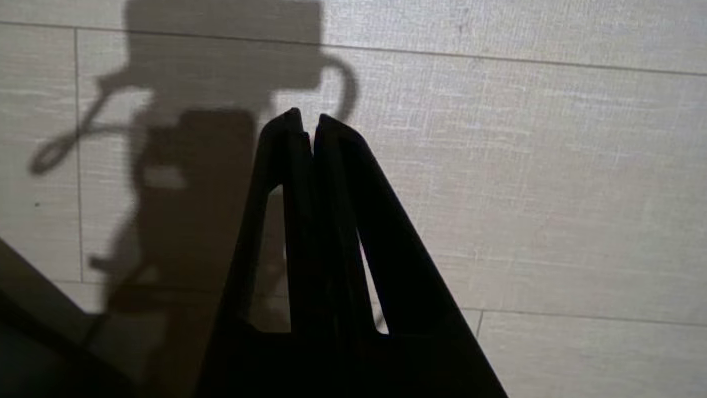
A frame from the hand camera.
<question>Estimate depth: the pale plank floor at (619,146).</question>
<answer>That's 483 mm.</answer>
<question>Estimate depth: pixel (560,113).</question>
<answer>That's 467 mm.</answer>
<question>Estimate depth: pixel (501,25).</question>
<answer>That's 437 mm.</answer>
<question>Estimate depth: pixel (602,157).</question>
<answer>That's 485 mm.</answer>
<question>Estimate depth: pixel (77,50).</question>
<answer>That's 411 mm.</answer>
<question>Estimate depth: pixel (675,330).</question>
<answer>That's 556 mm.</answer>
